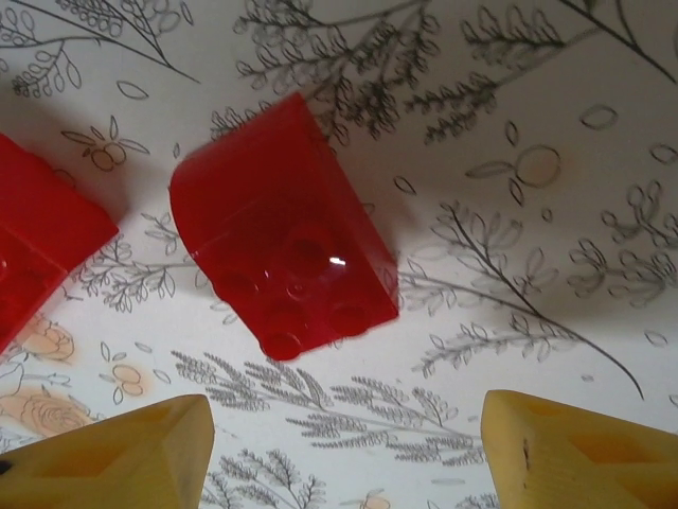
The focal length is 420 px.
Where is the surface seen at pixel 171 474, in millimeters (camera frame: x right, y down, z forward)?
(-31, 39, 73)

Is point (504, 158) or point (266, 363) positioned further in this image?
point (266, 363)

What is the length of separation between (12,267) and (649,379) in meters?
0.158

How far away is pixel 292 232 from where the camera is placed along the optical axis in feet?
0.254

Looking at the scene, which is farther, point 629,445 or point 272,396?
point 272,396

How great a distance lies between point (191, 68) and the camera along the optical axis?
0.272ft

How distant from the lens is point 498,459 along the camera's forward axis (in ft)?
0.283

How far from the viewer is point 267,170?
7.7 centimetres

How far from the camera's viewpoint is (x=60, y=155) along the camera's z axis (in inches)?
3.74

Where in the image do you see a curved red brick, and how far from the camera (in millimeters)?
(284, 228), 77 millimeters

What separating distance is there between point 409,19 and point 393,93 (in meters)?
0.013

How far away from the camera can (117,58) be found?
3.28 inches

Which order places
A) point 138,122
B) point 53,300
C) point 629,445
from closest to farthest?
point 629,445
point 138,122
point 53,300

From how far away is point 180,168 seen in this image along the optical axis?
3.50 inches

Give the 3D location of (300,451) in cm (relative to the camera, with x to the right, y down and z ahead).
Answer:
(-1.4, 6.8, 14.1)

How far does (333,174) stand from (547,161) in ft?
0.147

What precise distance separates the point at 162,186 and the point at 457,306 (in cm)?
7.8

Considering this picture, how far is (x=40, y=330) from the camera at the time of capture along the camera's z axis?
124 millimetres
